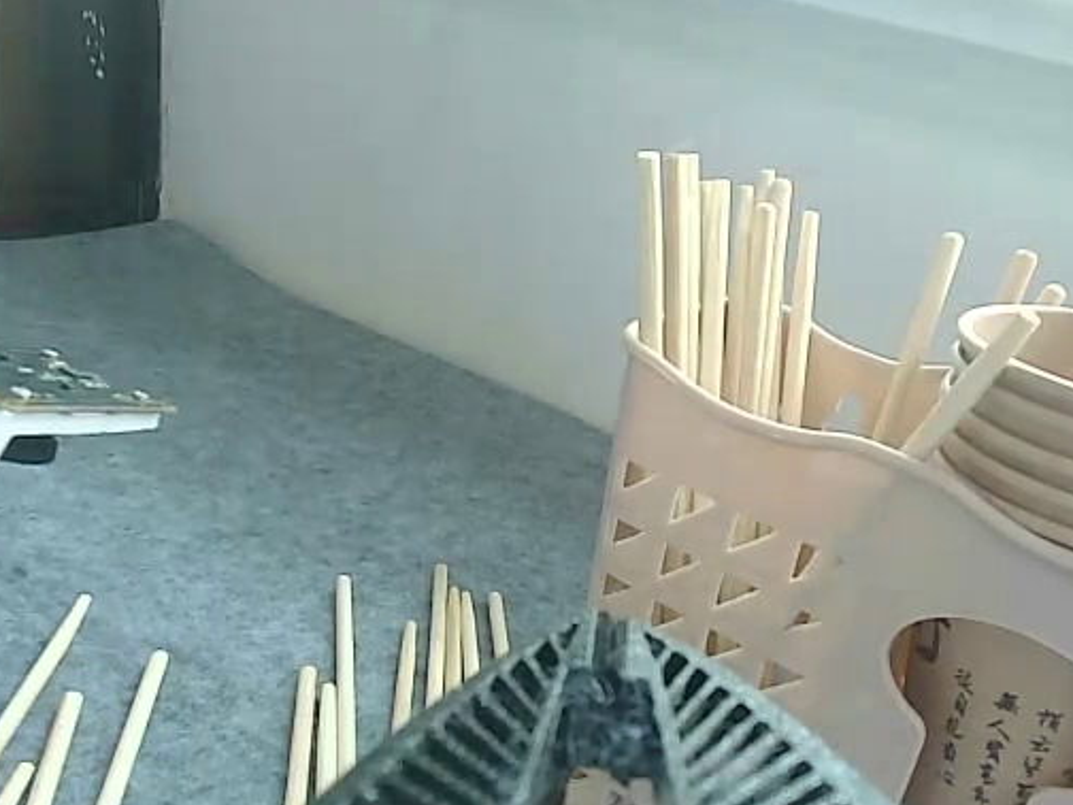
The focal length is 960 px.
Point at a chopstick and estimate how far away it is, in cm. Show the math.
Location: (976, 380)
Opposite edges: (909, 457), (1033, 314)
Span in the image = √((1033 − 909)² + (457 − 314)²) = 189 px
Actual span ≈ 3.6 cm
Depth = focal length × actual span ÷ span in the image = 960 × 3.6 ÷ 189 = 18.3 cm
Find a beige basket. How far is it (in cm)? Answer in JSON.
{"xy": [880, 544], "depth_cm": 19.2}
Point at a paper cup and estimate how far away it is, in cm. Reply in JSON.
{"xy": [1022, 725], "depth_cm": 19.7}
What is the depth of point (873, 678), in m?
0.20
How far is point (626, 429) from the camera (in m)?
0.22
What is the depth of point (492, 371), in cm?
58.9
